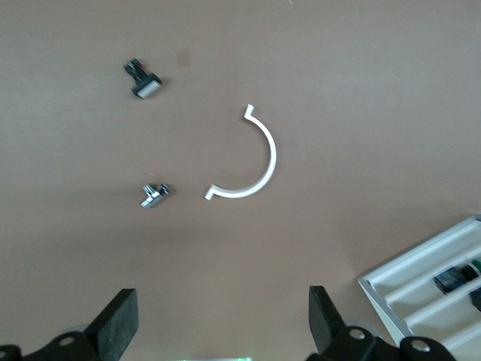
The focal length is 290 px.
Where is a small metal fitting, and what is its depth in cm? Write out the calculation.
Location: (155, 195)
Endpoints: (155, 184), (155, 204)
Apparent size = 204 − 184 = 20 px
Physical size ≈ 3.9 cm
Depth = focal length × physical size / apparent size = 290 × 3.9 / 20 = 56.5 cm
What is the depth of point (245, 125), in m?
0.554
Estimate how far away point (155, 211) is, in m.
0.583
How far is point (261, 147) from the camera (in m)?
0.562
